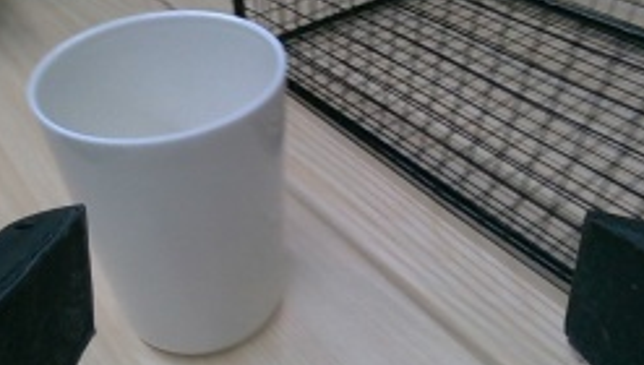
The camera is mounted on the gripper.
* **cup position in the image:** (165, 173)
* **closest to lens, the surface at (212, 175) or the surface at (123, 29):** The surface at (212, 175).
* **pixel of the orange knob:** Orange knob not visible.
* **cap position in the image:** Not in this picture.
